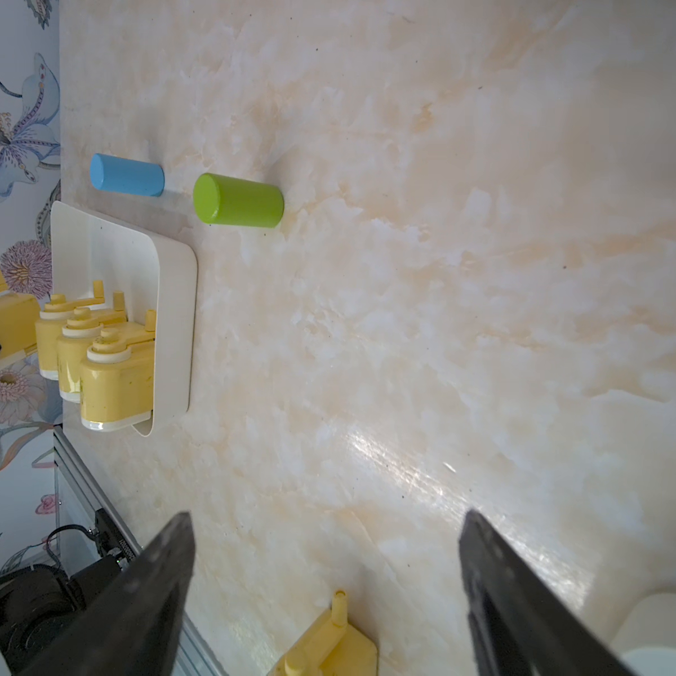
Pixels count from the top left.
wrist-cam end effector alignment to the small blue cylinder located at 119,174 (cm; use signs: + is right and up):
-19.0, +4.9
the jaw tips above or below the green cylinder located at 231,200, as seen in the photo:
below
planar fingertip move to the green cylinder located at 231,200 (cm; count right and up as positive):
-6.3, +4.6
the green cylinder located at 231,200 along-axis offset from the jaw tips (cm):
18.7
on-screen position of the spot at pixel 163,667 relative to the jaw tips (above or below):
below
